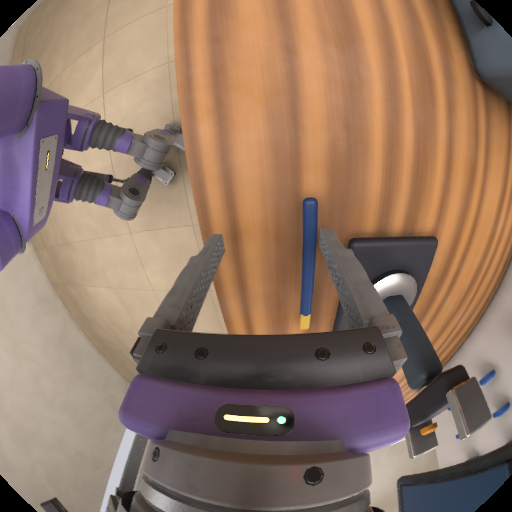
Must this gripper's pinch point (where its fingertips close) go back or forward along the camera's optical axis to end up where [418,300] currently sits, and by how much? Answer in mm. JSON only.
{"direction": "forward", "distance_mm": 52}

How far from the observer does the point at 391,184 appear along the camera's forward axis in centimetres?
15.4

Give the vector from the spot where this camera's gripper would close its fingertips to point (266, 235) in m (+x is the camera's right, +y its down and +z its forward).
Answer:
(-0.003, -0.006, 0.025)

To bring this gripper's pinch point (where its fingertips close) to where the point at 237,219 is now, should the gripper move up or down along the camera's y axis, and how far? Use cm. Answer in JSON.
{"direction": "up", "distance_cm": 2.1}

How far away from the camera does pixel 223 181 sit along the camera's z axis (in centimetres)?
16.9

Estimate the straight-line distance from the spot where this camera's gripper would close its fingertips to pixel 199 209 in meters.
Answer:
0.075

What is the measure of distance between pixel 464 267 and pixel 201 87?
0.393m

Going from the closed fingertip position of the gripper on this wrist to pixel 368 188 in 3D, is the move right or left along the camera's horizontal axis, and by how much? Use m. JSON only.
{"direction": "right", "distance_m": 0.090}

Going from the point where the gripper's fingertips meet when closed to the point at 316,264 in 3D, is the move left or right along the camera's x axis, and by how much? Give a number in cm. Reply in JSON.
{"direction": "right", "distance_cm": 5.0}

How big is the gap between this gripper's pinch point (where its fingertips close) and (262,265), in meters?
0.049

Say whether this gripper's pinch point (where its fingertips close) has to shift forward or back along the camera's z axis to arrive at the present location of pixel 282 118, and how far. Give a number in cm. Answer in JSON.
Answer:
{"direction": "back", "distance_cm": 2.9}

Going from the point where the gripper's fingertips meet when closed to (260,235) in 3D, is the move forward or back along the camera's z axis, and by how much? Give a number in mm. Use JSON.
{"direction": "forward", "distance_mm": 26}

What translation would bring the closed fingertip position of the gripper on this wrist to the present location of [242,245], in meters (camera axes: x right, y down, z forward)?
(-0.026, 0.003, 0.033)

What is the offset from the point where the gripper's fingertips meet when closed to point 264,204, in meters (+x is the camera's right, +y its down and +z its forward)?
(-0.005, -0.033, 0.010)

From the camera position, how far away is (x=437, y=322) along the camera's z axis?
0.242m

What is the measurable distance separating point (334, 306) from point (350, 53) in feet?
0.891

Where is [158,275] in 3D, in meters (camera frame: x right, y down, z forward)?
(-0.649, 0.130, 1.241)

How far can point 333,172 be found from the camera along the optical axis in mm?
157

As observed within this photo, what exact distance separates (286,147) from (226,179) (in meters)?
0.059

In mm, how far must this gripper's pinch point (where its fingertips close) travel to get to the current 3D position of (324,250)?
46
